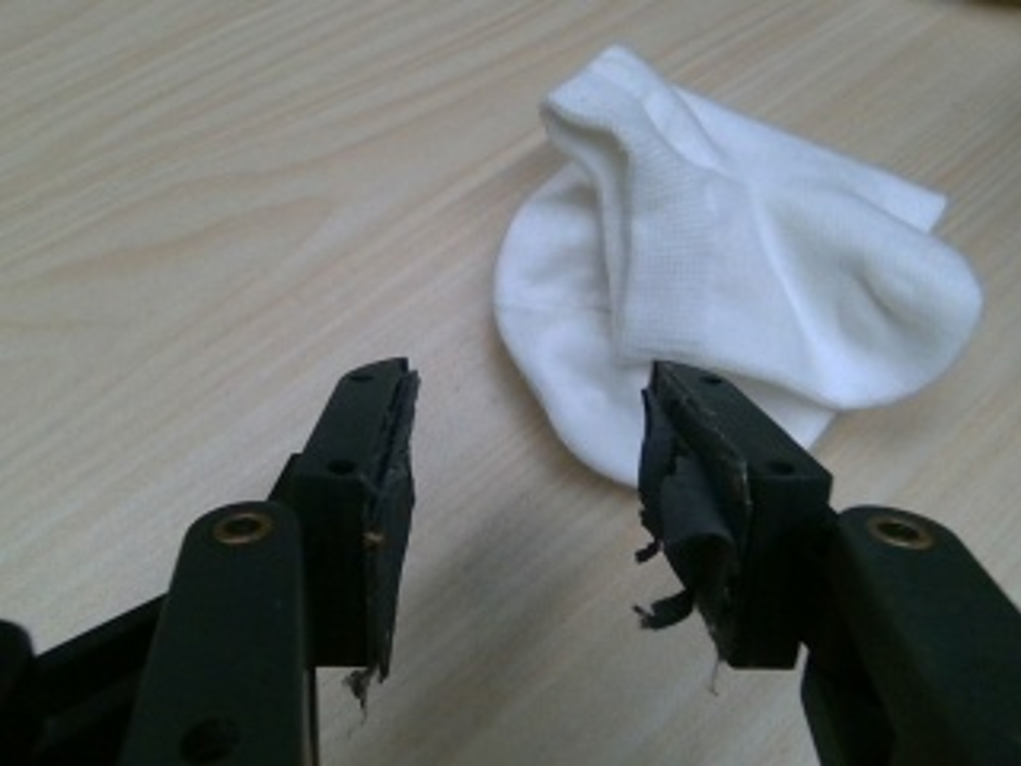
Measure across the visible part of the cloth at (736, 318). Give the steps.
Physical size ~ 8.6 cm
Endpoints: (519, 217), (901, 395)
Size in the image = sqrt((901 - 519)**2 + (395 - 217)**2) = 421 px
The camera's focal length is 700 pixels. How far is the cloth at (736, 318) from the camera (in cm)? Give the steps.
Depth = focal length * physical size / size in the image = 700 * 8.6 / 421 = 14.3 cm
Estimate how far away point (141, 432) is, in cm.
13.7
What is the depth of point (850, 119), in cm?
19.3
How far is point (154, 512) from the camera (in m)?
0.129
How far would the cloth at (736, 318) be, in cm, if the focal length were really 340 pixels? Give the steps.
Depth = focal length * physical size / size in the image = 340 * 8.6 / 421 = 6.9 cm
